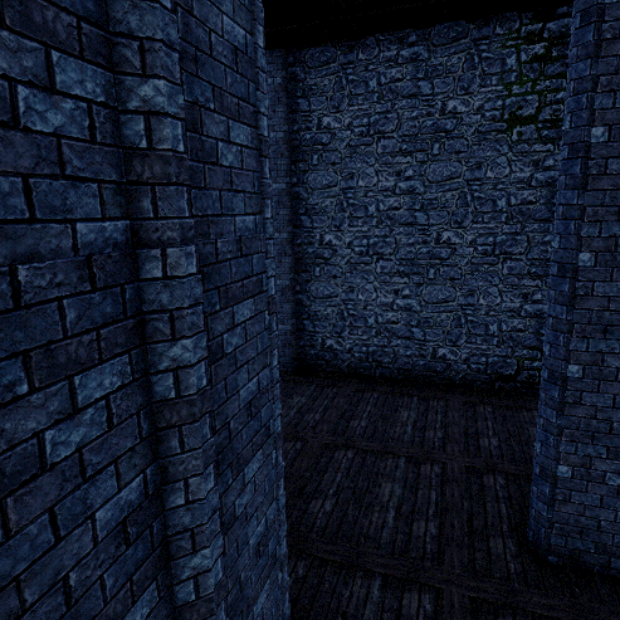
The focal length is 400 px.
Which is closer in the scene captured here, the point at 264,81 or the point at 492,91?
the point at 264,81

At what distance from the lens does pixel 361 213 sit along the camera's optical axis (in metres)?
11.9

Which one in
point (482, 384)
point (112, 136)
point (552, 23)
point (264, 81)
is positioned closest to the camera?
point (112, 136)

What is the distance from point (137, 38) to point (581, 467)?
22.6ft

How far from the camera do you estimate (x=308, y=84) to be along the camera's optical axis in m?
11.5

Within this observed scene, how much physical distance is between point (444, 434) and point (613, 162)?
22.3ft

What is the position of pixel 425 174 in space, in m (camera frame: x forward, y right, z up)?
(11.03, 3.26, 3.83)

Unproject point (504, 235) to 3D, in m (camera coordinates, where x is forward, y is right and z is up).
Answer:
(10.73, 5.32, 2.04)

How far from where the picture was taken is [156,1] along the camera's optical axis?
2072 mm

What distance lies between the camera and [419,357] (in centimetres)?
1235

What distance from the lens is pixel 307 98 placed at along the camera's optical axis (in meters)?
11.6

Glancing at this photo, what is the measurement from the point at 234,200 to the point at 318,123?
9669 mm

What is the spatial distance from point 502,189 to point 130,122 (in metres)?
10.6

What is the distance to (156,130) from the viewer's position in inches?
86.7

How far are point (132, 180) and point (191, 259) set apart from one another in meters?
0.55

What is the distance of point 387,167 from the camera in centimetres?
1133

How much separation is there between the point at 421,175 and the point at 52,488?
1114cm

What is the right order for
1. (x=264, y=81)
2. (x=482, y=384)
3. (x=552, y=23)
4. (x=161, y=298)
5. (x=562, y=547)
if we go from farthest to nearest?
(x=482, y=384) → (x=552, y=23) → (x=562, y=547) → (x=264, y=81) → (x=161, y=298)

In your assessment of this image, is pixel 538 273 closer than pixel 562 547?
No

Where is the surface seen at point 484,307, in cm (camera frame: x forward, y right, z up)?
(1136, 500, 9)

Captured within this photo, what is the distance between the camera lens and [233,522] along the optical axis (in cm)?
357

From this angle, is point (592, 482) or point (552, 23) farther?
point (552, 23)

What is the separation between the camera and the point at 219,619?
3.09 metres
